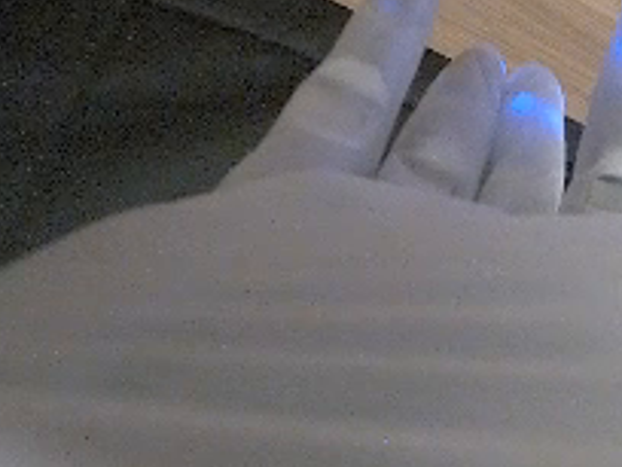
Question: How far do you reckon the point at x=205, y=77 is from the point at x=199, y=74 (mm)? Roughly is fine. Answer in JSON.
Answer: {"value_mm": 5}

Question: Checking: how far is the point at x=282, y=65 from my camera right now (mm)? Roughly is fine. Answer in JSON.
Answer: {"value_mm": 577}

Question: What's the depth of the point at x=25, y=56 in this frame (mm)? Roughly is fine. Answer in JSON.
Answer: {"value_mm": 551}

Question: Straight-line distance, the point at x=495, y=13 to the point at x=282, y=65 (mm)? Roughly is fine. Answer in JSON.
Answer: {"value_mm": 177}

Question: For this image, determine the depth of the point at x=199, y=74. [mm] Roughly is fine. Answer in JSON.
Answer: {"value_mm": 566}

Question: How far away from the viewer does the point at x=205, y=77 sit (mm)? Roughly is fine. Answer in JSON.
Answer: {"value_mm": 568}

Question: Say the depth of the point at x=211, y=44. [mm] Roughly is fine. Answer in JSON.
Answer: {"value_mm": 571}

